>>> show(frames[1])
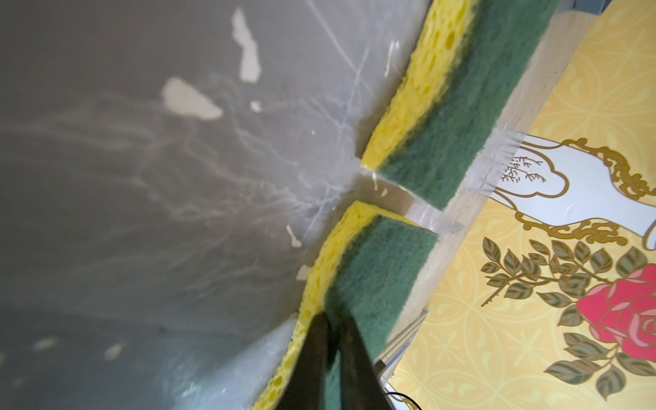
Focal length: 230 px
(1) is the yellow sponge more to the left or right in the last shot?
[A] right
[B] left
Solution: A
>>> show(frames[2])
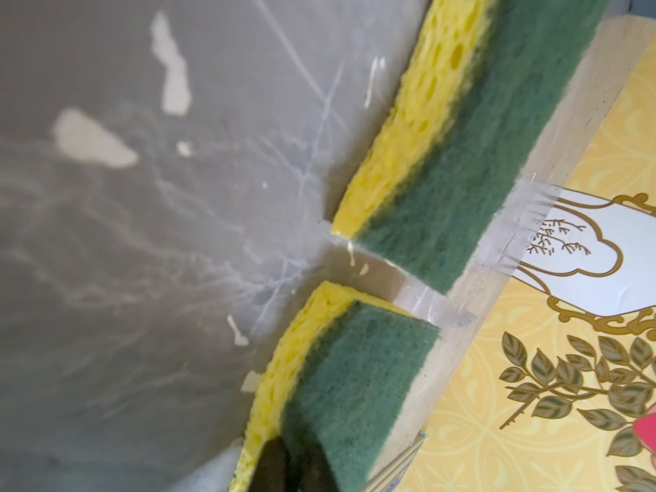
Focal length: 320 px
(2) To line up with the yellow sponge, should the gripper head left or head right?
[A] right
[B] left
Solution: A
